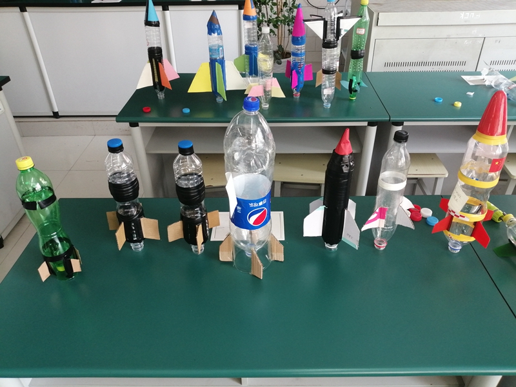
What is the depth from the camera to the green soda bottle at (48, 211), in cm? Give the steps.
Opposite edges: (28, 156), (63, 280)
True size across the view: about 29.8 cm
Apparent size = sqrt((63 - 28)^2 + (280 - 156)^2) = 129 px
Focal length: about 390 px
Depth = focal length * true size / apparent size = 390 * 29.8 / 129 = 90.1 cm
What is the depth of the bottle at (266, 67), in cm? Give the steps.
Opposite edges: (265, 26), (265, 109)
True size across the view: about 34.6 cm
Apparent size = 109 - 26 = 83 px
Depth = focal length * true size / apparent size = 390 * 34.6 / 83 = 162.6 cm
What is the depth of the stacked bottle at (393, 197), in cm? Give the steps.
Opposite edges: (402, 130), (378, 249)
True size across the view: about 27.4 cm
Apparent size = sqrt((402 - 378)^2 + (249 - 130)^2) = 121 px
Depth = focal length * true size / apparent size = 390 * 27.4 / 121 = 88.3 cm
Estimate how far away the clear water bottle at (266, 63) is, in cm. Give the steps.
Opposite edges: (265, 26), (265, 109)
True size across the view: about 34.5 cm
Apparent size = 109 - 26 = 83 px
Depth = focal length * true size / apparent size = 390 * 34.5 / 83 = 162.1 cm
